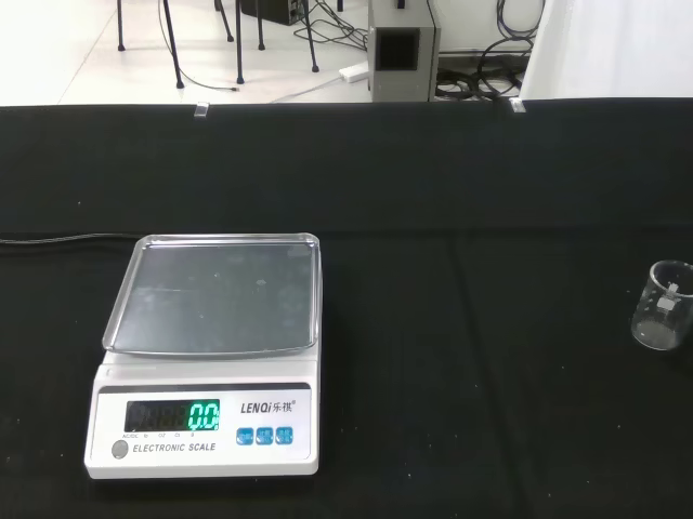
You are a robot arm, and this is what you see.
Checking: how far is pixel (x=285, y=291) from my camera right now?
63.0cm.
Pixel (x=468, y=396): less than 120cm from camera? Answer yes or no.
Yes.
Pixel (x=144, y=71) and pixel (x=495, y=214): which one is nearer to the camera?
Pixel (x=495, y=214).
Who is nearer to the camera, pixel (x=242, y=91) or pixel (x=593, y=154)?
Pixel (x=593, y=154).
